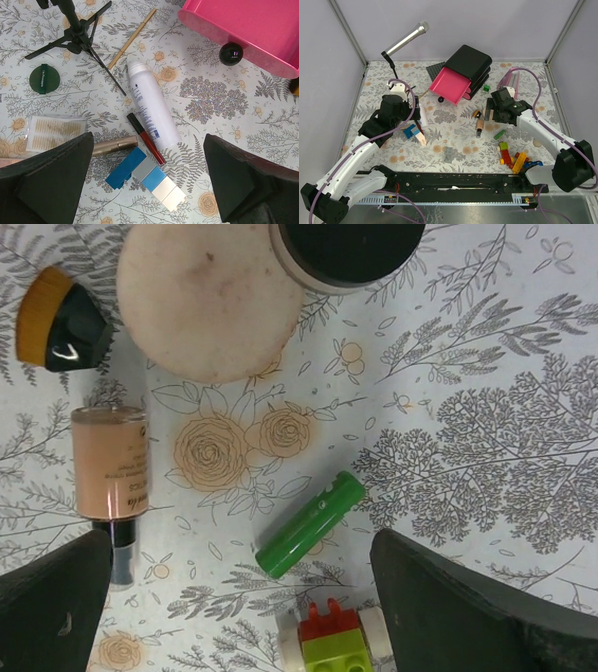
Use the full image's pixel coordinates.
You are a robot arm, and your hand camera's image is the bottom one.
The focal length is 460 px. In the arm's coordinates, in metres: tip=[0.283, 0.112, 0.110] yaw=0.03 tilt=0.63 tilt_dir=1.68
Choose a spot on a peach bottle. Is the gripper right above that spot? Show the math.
Peach bottle: at (111, 461)
Where the gripper would land: (254, 469)
Error right in the picture ≈ -0.066 m
Error up in the picture ≈ 0.012 m
Picture right, in the arm's axes = (cos(yaw), sin(yaw)) = (cos(0.03), sin(0.03)) = (1.000, 0.030)
Picture up, in the arm's axes = (-sin(yaw), cos(yaw)) = (-0.030, 1.000)
Move = error right * picture right + error up * picture up = -0.066 * (1.000, 0.030) + 0.012 * (-0.030, 1.000) = (-0.066, 0.010) m
New position = tip + move = (0.283, 0.112) + (-0.066, 0.010) = (0.217, 0.122) m
Distance to move = sqrt((-0.066)^2 + 0.010^2) = 0.067 m
Lined up (within 0.02 m)? 0.067 >= 0.02, so no
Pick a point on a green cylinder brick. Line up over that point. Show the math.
Green cylinder brick: at (311, 523)
Where the gripper would land: (254, 469)
Error right in the picture ≈ 0.030 m
Error up in the picture ≈ -0.025 m
Picture right, in the arm's axes = (cos(yaw), sin(yaw)) = (cos(0.03), sin(0.03)) = (1.000, 0.030)
Picture up, in the arm's axes = (-sin(yaw), cos(yaw)) = (-0.030, 1.000)
Move = error right * picture right + error up * picture up = 0.030 * (1.000, 0.030) + (-0.025) * (-0.030, 1.000) = (0.031, -0.024) m
New position = tip + move = (0.283, 0.112) + (0.031, -0.024) = (0.314, 0.088) m
Distance to move = sqrt(0.031^2 + (-0.024)^2) = 0.039 m
Lined up already (within 0.02 m)? 0.039 >= 0.02, so no
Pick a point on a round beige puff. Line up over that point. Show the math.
Round beige puff: at (209, 298)
Where the gripper would land: (254, 469)
Error right in the picture ≈ -0.020 m
Error up in the picture ≈ 0.086 m
Picture right, in the arm's axes = (cos(yaw), sin(yaw)) = (cos(0.03), sin(0.03)) = (1.000, 0.030)
Picture up, in the arm's axes = (-sin(yaw), cos(yaw)) = (-0.030, 1.000)
Move = error right * picture right + error up * picture up = -0.020 * (1.000, 0.030) + 0.086 * (-0.030, 1.000) = (-0.023, 0.085) m
New position = tip + move = (0.283, 0.112) + (-0.023, 0.085) = (0.260, 0.197) m
Distance to move = sqrt((-0.023)^2 + 0.085^2) = 0.088 m
Lined up already (within 0.02 m)? 0.088 >= 0.02, so no
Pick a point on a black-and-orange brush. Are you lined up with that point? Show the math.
Black-and-orange brush: at (64, 330)
Where the gripper would land: (254, 469)
Error right in the picture ≈ -0.086 m
Error up in the picture ≈ 0.072 m
Picture right, in the arm's axes = (cos(yaw), sin(yaw)) = (cos(0.03), sin(0.03)) = (1.000, 0.030)
Picture up, in the arm's axes = (-sin(yaw), cos(yaw)) = (-0.030, 1.000)
Move = error right * picture right + error up * picture up = -0.086 * (1.000, 0.030) + 0.072 * (-0.030, 1.000) = (-0.088, 0.069) m
New position = tip + move = (0.283, 0.112) + (-0.088, 0.069) = (0.195, 0.181) m
Distance to move = sqrt((-0.088)^2 + 0.069^2) = 0.112 m
Lined up (within 0.02 m)? 0.112 >= 0.02, so no
